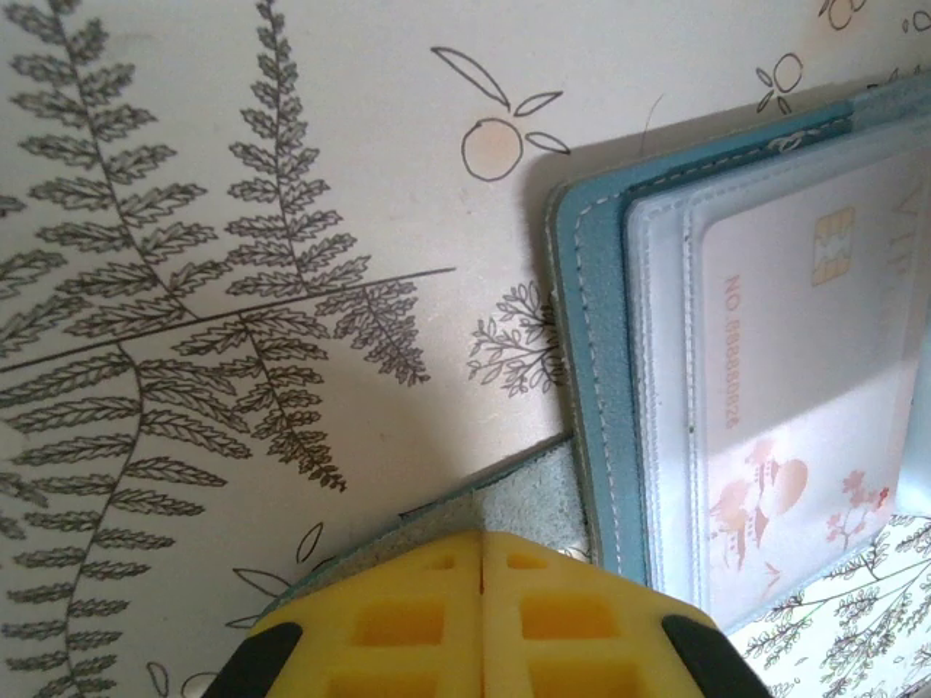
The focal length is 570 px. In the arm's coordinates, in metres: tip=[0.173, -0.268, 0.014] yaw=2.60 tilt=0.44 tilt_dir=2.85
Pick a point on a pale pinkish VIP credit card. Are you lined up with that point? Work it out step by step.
Pale pinkish VIP credit card: at (812, 284)
Where the gripper would land: (476, 550)
Offset right in the picture ≈ 0.057 m
Offset up in the picture ≈ 0.041 m
Picture right, in the arm's axes = (cos(yaw), sin(yaw)) = (cos(2.60), sin(2.60)) = (-0.857, 0.516)
Picture up, in the arm's axes = (-sin(yaw), cos(yaw)) = (-0.516, -0.857)
Move = offset right × picture right + offset up × picture up = 0.057 × (-0.857, 0.516) + 0.041 × (-0.516, -0.857) = (-0.070, -0.006) m
Goal = tip + move = (0.173, -0.268) + (-0.070, -0.006) = (0.103, -0.274) m
Length of the move = √((-0.070)² + (-0.006)²) = 0.070 m
Lined up (within 0.02 m)? 0.070 ≥ 0.02, so no
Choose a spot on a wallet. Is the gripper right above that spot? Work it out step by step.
Wallet: at (742, 275)
Where the gripper would land: (476, 550)
Offset right in the picture ≈ 0.041 m
Offset up in the picture ≈ 0.044 m
Picture right, in the arm's axes = (cos(yaw), sin(yaw)) = (cos(2.60), sin(2.60)) = (-0.857, 0.516)
Picture up, in the arm's axes = (-sin(yaw), cos(yaw)) = (-0.516, -0.857)
Move = offset right × picture right + offset up × picture up = 0.041 × (-0.857, 0.516) + 0.044 × (-0.516, -0.857) = (-0.058, -0.017) m
Goal = tip + move = (0.173, -0.268) + (-0.058, -0.017) = (0.115, -0.285) m
Length of the move = √((-0.058)² + (-0.017)²) = 0.060 m
Lined up (within 0.02 m)? 0.060 ≥ 0.02, so no
